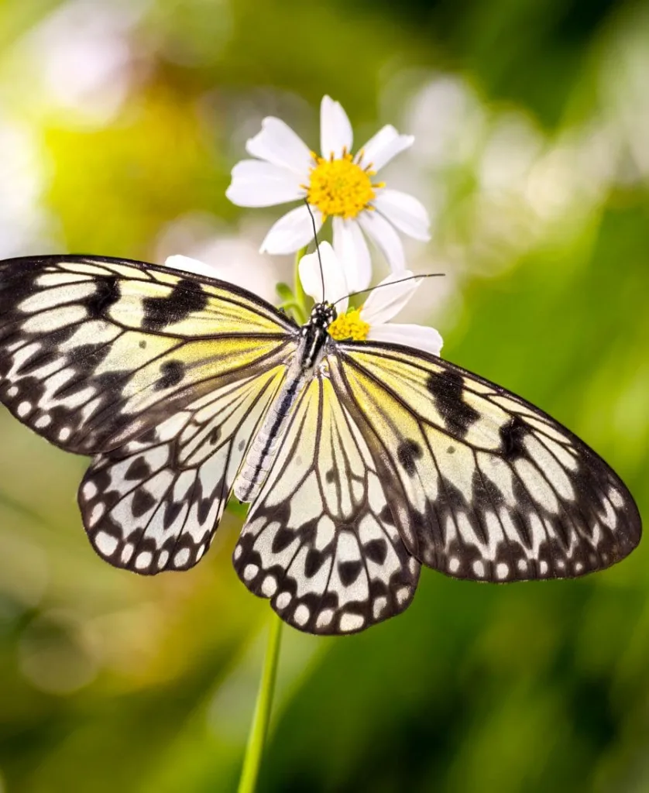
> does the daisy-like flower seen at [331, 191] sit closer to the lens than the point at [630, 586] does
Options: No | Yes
Yes
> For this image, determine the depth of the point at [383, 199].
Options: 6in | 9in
9in
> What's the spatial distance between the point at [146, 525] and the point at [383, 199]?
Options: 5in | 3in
3in
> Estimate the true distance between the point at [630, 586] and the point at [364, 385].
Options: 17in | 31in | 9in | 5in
5in
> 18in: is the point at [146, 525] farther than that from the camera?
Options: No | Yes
No
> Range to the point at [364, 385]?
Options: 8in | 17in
8in
